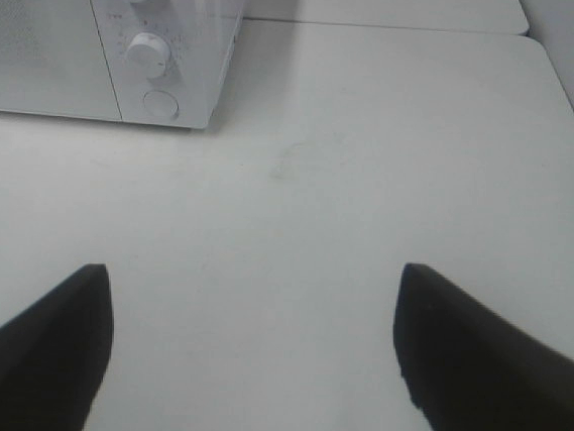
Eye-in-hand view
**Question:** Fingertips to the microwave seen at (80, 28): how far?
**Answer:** 40.7cm.

